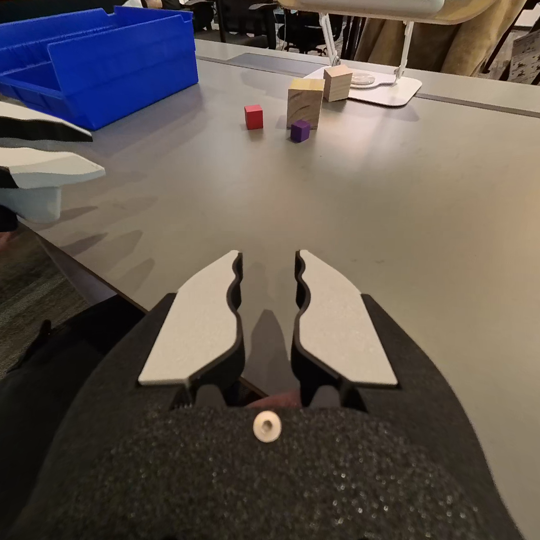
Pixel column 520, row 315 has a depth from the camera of 0.174 metres.
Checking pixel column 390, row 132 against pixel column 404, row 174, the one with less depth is pixel column 404, row 174.
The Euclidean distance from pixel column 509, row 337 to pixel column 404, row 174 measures 0.210 metres.
